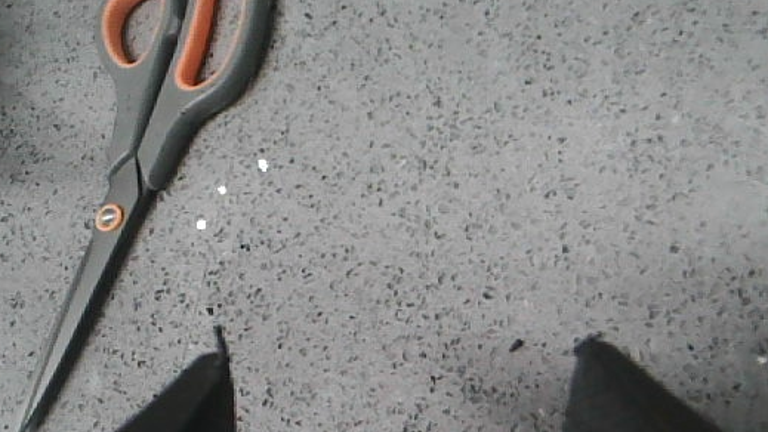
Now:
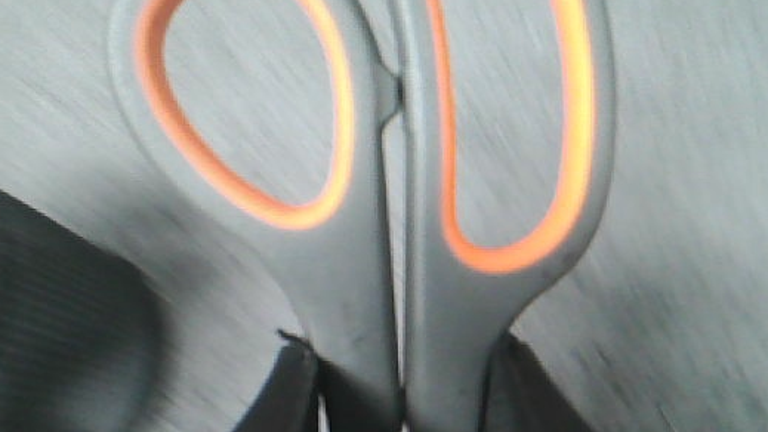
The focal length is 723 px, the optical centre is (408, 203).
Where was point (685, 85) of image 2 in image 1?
out of view
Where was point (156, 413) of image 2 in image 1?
out of view
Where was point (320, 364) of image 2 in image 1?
on the gripper
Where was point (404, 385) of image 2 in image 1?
moved
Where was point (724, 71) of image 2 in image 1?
out of view
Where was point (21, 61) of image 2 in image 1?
out of view
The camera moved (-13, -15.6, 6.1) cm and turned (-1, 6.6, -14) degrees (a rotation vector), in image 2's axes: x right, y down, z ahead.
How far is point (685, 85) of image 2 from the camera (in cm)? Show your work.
Match in image 1: out of view, so can't triangulate
Estimated depth ~ 26.2 cm
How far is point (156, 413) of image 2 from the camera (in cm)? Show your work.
Match in image 1: out of view, so can't triangulate
Estimated depth ~ 23.9 cm
